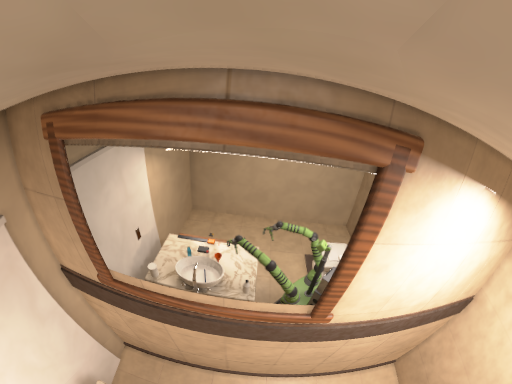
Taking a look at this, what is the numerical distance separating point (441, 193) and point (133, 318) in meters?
2.024

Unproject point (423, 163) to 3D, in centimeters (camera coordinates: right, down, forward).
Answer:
(54.3, -9.2, 52.3)

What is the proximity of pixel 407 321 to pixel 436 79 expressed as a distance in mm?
1656

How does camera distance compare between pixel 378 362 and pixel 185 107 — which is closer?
pixel 185 107

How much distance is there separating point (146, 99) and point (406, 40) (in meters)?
0.586

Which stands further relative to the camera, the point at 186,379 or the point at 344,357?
the point at 186,379

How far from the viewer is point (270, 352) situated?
4.230 ft

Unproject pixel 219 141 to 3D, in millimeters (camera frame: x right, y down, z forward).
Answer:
(-93, -129, 518)

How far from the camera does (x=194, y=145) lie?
555 mm

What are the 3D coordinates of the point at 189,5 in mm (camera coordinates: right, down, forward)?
(-30, -85, 65)

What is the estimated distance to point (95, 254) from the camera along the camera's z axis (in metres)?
0.818

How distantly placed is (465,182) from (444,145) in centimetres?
24.1

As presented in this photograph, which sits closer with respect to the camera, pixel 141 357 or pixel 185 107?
pixel 185 107

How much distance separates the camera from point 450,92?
116 millimetres

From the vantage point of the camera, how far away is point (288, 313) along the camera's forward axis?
0.940 m

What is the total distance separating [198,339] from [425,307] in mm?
1673

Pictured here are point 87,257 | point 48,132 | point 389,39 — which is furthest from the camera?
point 87,257

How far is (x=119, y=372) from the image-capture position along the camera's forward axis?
140.5cm

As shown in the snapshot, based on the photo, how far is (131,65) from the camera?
11.10 inches

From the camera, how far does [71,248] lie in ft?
2.896

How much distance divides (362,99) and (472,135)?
0.506 m

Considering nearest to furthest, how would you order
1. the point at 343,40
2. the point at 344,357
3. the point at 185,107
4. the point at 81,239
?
the point at 343,40
the point at 185,107
the point at 81,239
the point at 344,357

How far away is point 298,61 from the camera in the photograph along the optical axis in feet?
0.748
